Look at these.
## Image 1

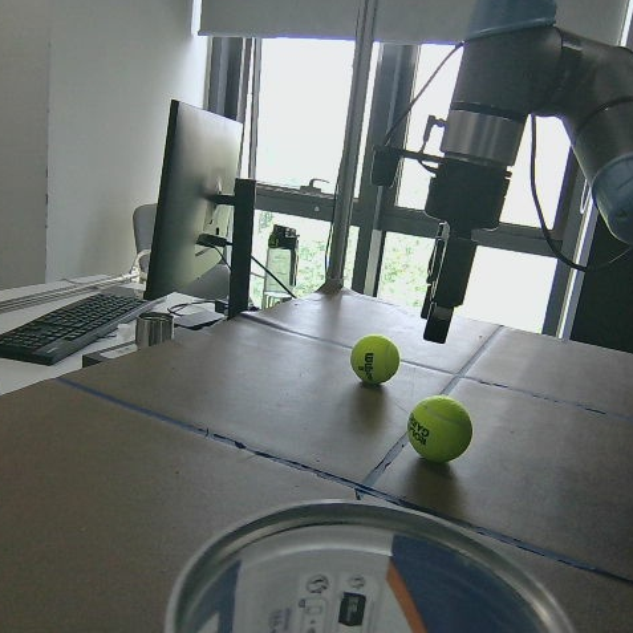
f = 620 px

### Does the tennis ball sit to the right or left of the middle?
right

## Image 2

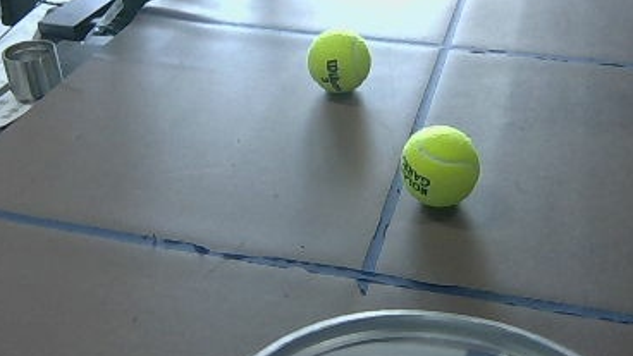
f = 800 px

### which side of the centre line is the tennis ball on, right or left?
right

